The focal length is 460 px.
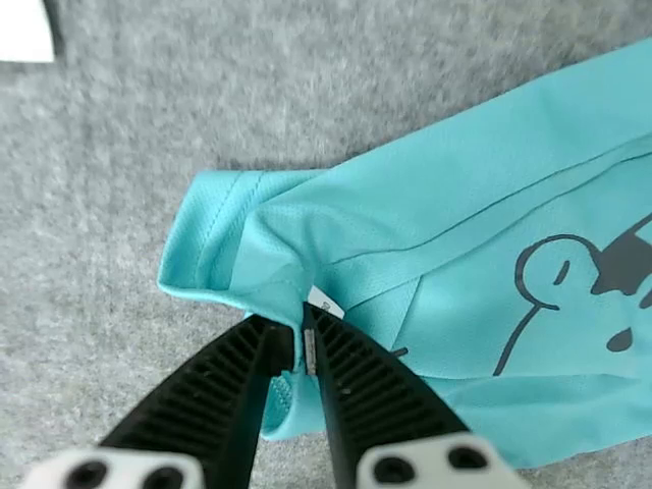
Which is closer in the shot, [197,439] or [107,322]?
[197,439]

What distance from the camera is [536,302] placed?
6.51 inches

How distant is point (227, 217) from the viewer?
0.15 metres

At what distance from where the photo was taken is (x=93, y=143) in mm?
157

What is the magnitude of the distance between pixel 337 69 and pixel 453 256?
0.07 m

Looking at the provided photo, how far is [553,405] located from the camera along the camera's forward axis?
0.18 m

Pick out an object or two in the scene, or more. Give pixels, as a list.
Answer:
- small white label [323,303]

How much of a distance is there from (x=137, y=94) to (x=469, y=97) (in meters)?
0.11

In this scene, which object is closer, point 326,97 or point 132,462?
point 132,462

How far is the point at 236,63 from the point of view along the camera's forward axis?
0.485ft

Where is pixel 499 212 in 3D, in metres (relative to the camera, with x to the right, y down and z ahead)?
(0.061, -0.009, 0.152)

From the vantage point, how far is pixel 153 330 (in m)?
0.18

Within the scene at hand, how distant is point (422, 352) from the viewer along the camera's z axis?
0.17 metres

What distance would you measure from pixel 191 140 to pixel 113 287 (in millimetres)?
65

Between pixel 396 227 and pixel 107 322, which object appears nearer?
pixel 396 227

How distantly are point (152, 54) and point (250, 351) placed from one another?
99mm

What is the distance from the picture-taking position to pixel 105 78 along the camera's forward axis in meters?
0.15

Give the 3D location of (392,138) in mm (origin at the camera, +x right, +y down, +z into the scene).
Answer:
(27, -34, 157)
